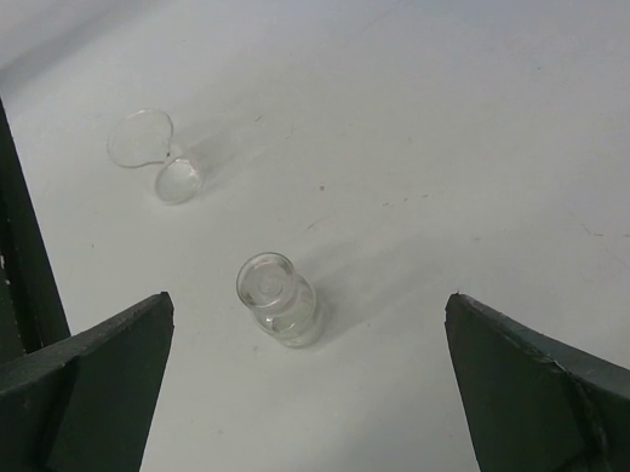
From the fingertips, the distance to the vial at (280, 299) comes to 13.4 cm.
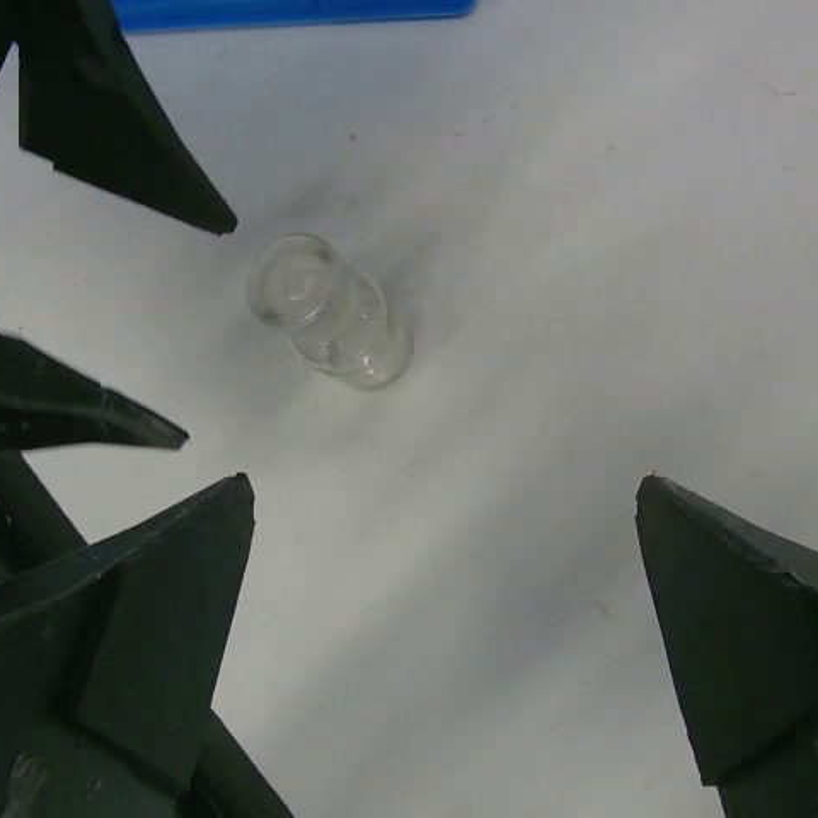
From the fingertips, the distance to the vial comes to 12.2 cm.
